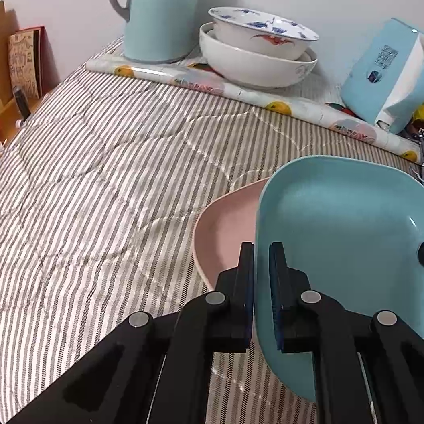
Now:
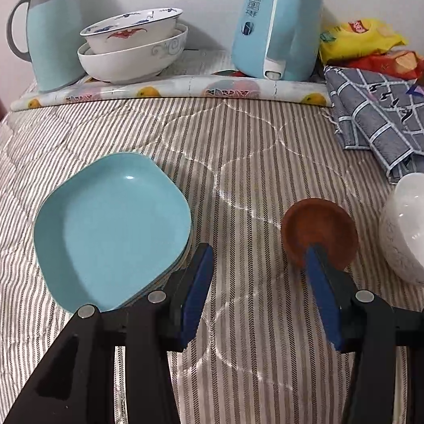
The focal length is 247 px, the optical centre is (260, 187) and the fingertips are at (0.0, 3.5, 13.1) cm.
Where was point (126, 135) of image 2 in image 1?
[264, 148]
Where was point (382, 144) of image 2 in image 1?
out of view
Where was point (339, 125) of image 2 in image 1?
out of view
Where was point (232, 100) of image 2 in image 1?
[350, 139]
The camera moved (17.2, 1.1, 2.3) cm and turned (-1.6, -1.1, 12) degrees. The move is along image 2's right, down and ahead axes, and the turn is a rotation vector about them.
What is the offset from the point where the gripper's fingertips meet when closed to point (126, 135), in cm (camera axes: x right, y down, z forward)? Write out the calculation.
Same point in image 1: (264, 148)
Lens distortion: too large to triangulate
Depth by eye ≈ 28.0 cm
Right of the camera ≈ -17.3 cm
Down from the camera ≈ -6.7 cm
Offset = (right, down, depth) - fingertips = (-17.3, -6.7, 28.0) - (0.0, 3.5, 13.1) = (-17.3, -10.2, 14.9) cm
Is that point where the fingertips would close? no
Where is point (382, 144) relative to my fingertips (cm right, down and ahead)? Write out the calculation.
Same point in image 1: out of view, so can't triangulate
Depth by eye ≈ 25.8 cm
Right of the camera ≈ 14.1 cm
Down from the camera ≈ -4.9 cm
Offset = (right, down, depth) - fingertips = (14.1, -4.9, 25.8) - (0.0, 3.5, 13.1) = (14.1, -8.4, 12.7) cm
Is that point where the fingertips would close? no
